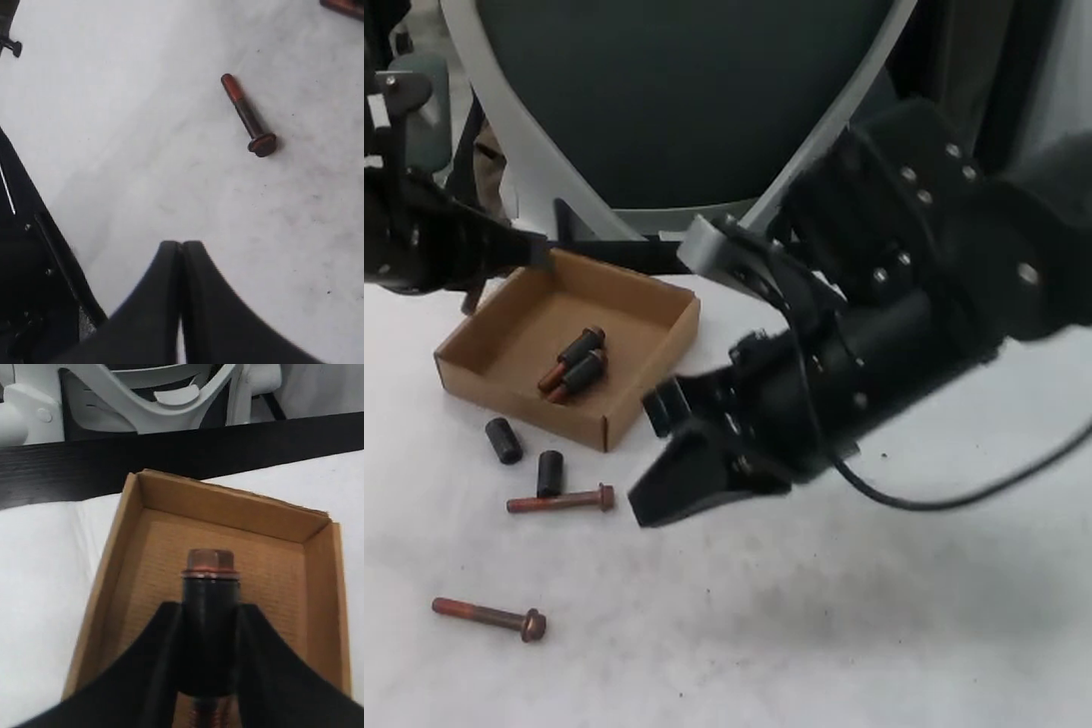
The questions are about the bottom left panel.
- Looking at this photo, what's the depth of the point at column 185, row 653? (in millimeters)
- 112 mm.
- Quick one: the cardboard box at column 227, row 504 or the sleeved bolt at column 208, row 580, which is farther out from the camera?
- The cardboard box, it's more distant.
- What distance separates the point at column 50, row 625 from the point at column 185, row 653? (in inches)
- The distance is about 6.0 in.
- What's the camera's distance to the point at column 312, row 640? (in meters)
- Roughly 0.255 m.
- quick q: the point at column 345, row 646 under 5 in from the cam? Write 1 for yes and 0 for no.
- 0
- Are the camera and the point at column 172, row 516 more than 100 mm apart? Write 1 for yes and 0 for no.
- 1
